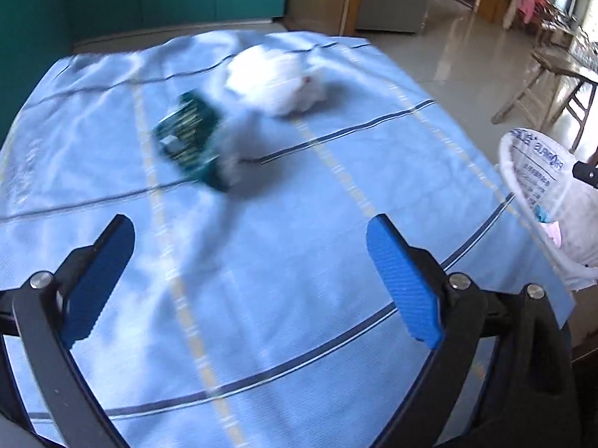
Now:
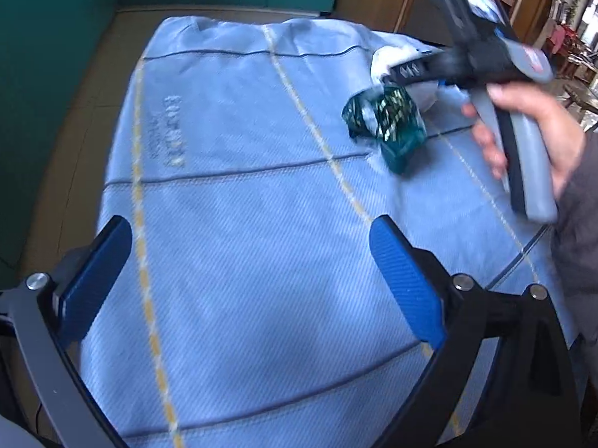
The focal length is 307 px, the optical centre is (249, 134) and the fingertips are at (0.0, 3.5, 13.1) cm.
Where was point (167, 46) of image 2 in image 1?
[43, 91]
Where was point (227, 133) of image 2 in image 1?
[67, 171]
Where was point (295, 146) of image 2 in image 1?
[122, 178]
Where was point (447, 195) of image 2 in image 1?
[296, 218]
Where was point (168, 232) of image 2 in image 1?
[5, 260]
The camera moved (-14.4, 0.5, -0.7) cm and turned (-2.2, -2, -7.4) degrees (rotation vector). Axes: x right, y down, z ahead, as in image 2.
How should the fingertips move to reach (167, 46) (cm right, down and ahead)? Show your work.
In image 1: (43, 91)
Lens distortion: too large to triangulate
Depth by eye ≈ 33.9 cm
Right of the camera ≈ -9.5 cm
Down from the camera ≈ -10.3 cm
Offset = (right, down, depth) - fingertips = (-9.5, -10.3, 33.9) - (0.0, 3.5, 13.1) = (-9.5, -13.8, 20.8) cm
Between the fingers? no
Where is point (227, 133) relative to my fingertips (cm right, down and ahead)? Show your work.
In image 1: (67, 171)
Lens distortion: too large to triangulate
Depth by eye ≈ 26.0 cm
Right of the camera = (x - centre x) · depth / focal length = (227 - 249) · 26.0 / 307 = -1.9 cm
Down from the camera = (y - centre y) · depth / focal length = (133 - 134) · 26.0 / 307 = -0.1 cm
Offset = (right, down, depth) - fingertips = (-1.9, -0.1, 26.0) - (0.0, 3.5, 13.1) = (-1.9, -3.6, 12.9) cm
Between the fingers? no
